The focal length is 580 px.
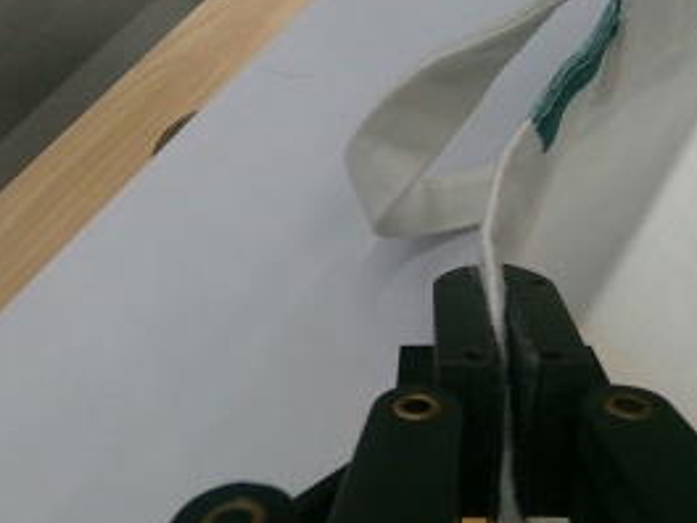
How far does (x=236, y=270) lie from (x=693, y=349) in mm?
176

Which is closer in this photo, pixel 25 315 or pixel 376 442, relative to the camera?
pixel 376 442

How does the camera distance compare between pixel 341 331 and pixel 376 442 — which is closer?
pixel 376 442

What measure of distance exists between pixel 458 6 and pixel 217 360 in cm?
19.9

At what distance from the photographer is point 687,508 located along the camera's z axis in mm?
50

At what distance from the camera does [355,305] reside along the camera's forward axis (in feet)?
0.727

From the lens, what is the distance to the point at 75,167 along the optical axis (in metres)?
0.341

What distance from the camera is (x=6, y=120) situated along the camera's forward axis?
4.668ft

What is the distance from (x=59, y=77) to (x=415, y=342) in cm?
147.3

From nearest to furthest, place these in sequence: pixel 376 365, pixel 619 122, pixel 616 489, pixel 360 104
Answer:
pixel 616 489 → pixel 619 122 → pixel 376 365 → pixel 360 104

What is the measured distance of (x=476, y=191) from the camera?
215 millimetres

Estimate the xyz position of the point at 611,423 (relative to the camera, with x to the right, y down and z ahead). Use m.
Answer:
(0.031, 0.019, 0.063)

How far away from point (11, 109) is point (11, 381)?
1.386 metres

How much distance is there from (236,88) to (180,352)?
0.451 ft

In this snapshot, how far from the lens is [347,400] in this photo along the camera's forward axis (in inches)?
8.09

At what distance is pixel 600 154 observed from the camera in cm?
16.4

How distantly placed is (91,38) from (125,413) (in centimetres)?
145.7

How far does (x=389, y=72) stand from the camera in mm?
271

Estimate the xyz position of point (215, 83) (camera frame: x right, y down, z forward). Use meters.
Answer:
(-0.073, -0.100, 0.339)

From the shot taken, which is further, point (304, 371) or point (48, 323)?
point (48, 323)

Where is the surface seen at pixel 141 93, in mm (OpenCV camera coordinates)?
(-118, -96, 354)

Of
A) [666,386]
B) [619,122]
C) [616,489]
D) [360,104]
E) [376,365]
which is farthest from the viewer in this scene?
[360,104]

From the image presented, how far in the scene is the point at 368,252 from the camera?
9.09 inches
